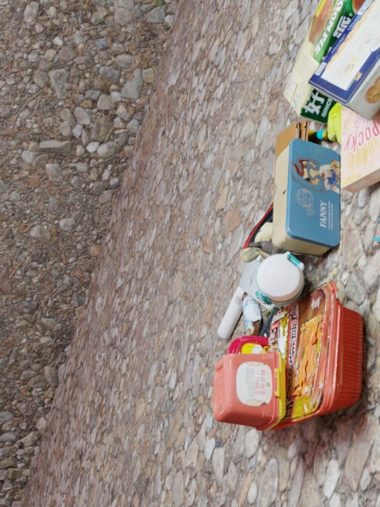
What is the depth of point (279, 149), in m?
1.275
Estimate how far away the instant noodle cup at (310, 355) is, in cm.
100.6
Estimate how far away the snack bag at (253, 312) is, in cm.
134.7
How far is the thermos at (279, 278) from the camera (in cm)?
109.5
